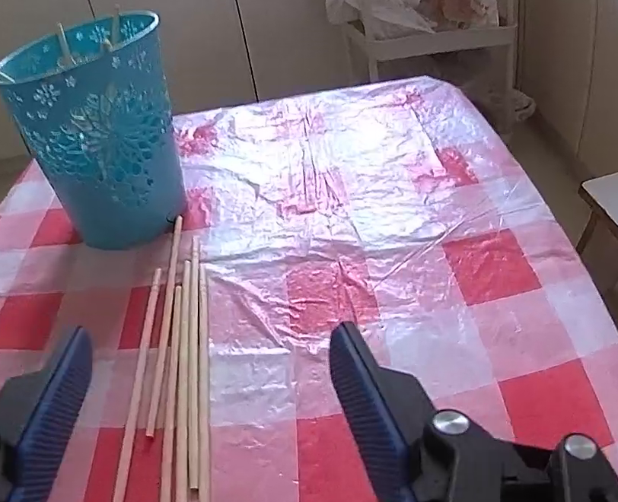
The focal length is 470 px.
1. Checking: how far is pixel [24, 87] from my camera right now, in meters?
Looks like 0.23 meters.
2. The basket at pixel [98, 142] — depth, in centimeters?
28 centimeters or so.
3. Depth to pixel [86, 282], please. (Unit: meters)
About 0.32 meters.
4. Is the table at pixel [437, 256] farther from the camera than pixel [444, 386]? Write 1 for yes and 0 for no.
1
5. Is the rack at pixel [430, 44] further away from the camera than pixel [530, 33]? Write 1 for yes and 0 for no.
0
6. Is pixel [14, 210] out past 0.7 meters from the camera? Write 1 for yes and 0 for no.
0
